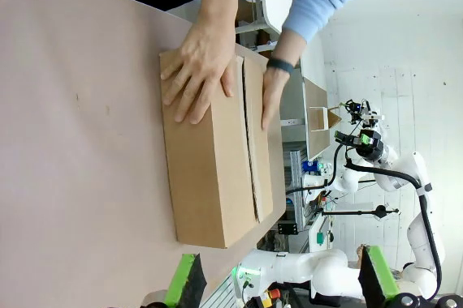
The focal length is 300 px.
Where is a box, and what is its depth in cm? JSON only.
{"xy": [219, 170], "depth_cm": 48.2}
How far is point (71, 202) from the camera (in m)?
0.314
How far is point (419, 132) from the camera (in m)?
3.007
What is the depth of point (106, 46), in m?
0.363
